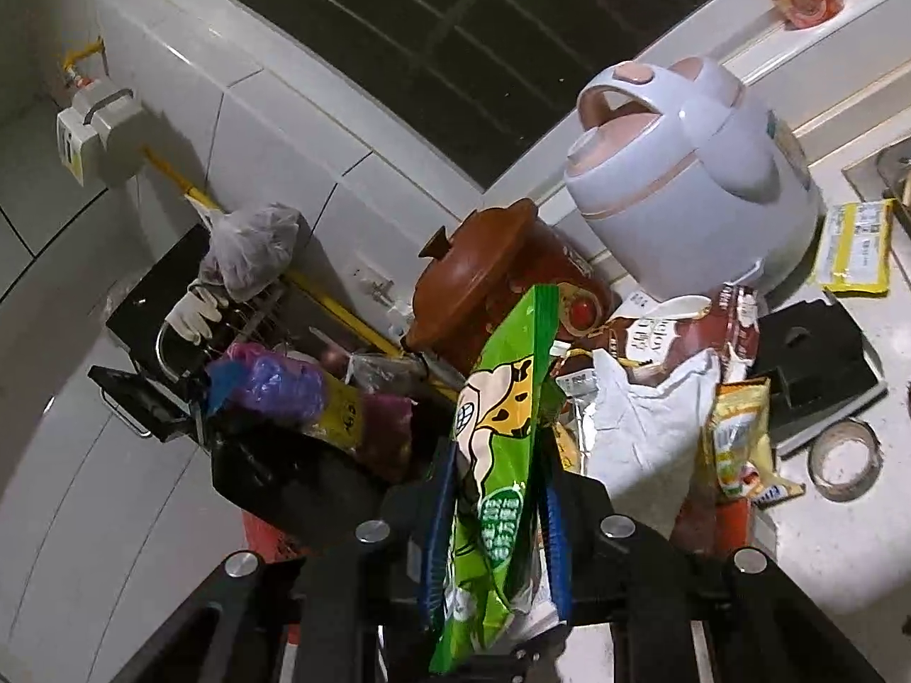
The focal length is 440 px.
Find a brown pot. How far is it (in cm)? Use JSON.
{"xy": [502, 251], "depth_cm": 44.5}
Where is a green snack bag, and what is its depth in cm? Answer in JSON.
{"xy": [498, 401], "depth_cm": 11.9}
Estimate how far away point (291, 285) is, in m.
0.838
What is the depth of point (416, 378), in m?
0.899
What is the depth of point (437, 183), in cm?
73.6
